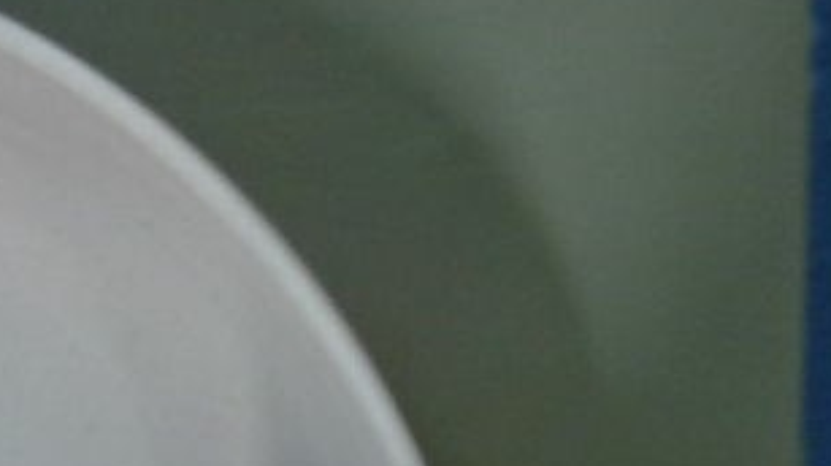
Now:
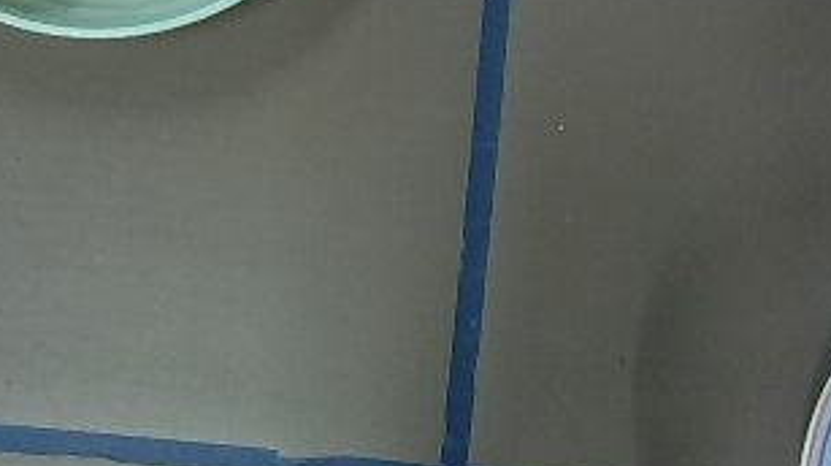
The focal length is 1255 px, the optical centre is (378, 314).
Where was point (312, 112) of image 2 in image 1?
out of view
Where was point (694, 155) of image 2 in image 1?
out of view
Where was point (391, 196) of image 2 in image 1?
out of view
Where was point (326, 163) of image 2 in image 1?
out of view
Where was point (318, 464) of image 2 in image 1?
out of view
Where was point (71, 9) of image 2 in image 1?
out of view
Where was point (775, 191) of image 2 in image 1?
out of view
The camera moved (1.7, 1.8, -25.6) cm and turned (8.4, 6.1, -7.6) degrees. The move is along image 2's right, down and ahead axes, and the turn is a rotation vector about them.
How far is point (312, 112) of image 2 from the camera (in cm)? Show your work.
In image 1: out of view, so can't triangulate
Depth by eye ≈ 45.6 cm
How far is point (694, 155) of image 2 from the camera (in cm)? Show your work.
In image 1: out of view, so can't triangulate
Depth by eye ≈ 45.7 cm
